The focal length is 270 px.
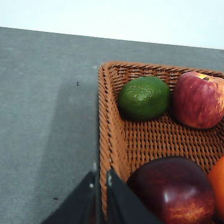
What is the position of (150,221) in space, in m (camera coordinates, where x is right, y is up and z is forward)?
(0.012, -0.034, 0.083)

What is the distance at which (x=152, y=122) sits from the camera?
0.371m

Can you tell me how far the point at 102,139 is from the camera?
0.786 feet

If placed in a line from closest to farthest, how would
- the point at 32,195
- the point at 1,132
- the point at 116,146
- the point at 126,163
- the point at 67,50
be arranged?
the point at 116,146 < the point at 32,195 < the point at 126,163 < the point at 1,132 < the point at 67,50

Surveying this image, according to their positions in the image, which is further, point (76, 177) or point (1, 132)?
point (1, 132)

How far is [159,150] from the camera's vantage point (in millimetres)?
321

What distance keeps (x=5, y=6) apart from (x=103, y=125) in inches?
21.89

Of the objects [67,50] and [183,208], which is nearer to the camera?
[183,208]

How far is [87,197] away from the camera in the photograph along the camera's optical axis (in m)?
0.098

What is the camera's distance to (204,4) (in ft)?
2.252

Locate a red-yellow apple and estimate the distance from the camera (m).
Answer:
(201, 99), 0.331 m

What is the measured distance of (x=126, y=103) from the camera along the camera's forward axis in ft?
1.108

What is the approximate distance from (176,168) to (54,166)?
0.142 metres

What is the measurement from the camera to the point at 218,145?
0.344 metres

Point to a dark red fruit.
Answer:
[173, 192]

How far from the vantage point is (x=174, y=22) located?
70.9 centimetres

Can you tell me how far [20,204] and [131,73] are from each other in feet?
0.798

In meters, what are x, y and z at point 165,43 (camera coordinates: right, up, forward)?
(0.147, 0.186, 0.740)

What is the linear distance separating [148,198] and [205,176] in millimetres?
50
